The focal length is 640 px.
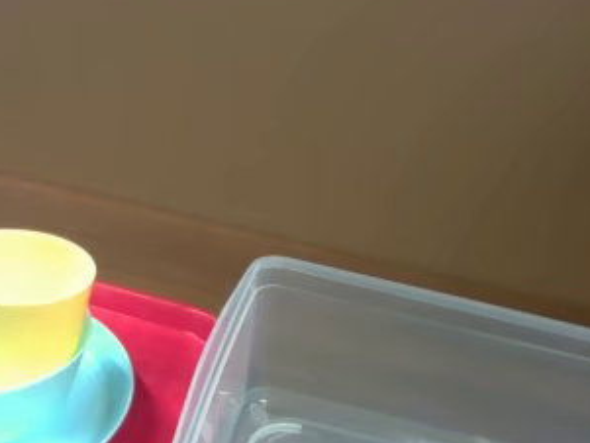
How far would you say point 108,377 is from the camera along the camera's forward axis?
0.352 meters

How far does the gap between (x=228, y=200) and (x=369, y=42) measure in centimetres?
19.9

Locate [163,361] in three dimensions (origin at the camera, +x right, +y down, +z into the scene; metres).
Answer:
(-0.086, 0.092, 0.410)

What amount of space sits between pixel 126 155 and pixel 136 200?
0.154 ft

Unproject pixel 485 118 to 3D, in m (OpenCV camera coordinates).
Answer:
(0.162, -0.088, 0.555)

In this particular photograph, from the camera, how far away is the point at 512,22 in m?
0.523

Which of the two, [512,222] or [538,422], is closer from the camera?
[538,422]

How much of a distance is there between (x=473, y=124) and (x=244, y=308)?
0.332m

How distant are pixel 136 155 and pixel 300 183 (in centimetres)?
16.4

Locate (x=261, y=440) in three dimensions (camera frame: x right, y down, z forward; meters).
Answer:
(-0.019, 0.126, 0.360)

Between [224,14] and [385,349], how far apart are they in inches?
13.05

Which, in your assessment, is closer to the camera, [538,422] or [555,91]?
[538,422]

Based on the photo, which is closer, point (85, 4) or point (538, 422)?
point (538, 422)

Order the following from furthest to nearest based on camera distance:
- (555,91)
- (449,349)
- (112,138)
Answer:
(112,138) → (555,91) → (449,349)

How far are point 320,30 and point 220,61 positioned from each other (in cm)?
9.4

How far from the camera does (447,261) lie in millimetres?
612

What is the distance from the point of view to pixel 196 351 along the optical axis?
423mm

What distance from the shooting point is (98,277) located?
49.9 cm

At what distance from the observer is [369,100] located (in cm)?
56.5

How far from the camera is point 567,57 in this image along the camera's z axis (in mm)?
526

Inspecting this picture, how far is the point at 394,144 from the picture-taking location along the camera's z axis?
0.576m

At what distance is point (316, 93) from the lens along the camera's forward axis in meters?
0.571

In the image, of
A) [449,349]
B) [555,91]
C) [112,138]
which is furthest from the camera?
[112,138]
